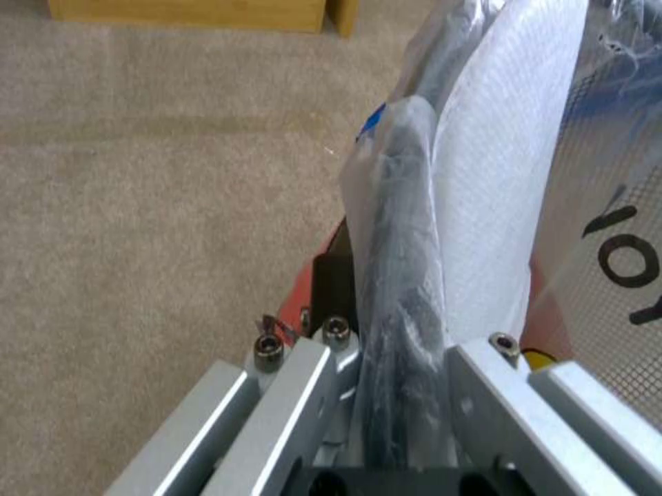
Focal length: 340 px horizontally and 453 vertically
Camera-to-pixel <127, 308> range?
(A) 20.2 centimeters
(B) 43.9 centimeters
(B)
Compared with pixel <143, 293>, is pixel <92, 164> farther from the camera?
(A) No
(B) Yes
(B)
distance from pixel <127, 308> to pixel <189, 229>?
(A) 22.3 centimeters
(B) 12.3 centimeters
(B)
which one is more distant pixel <112, 333> or pixel <107, 114>
(A) pixel <112, 333>
(B) pixel <107, 114>
(B)
Along the viewing direction, how far away is pixel <189, 229>?
(A) 112.2 centimeters
(B) 51.8 centimeters
(B)
what is distance between pixel <646, 202> and pixel <107, 114>
(A) 277.9 centimeters
(B) 35.3 centimeters
(C) 139.7 centimeters
(D) 70.3 centimeters
(D)
Length of the straight line joining pixel <112, 333> and pixel <92, 164>?
(A) 23.1 centimeters
(B) 46.2 centimeters
(A)
What's the range from the camera to pixel <646, 202>?
(A) 30.6 centimeters
(B) 16.5 centimeters
(B)
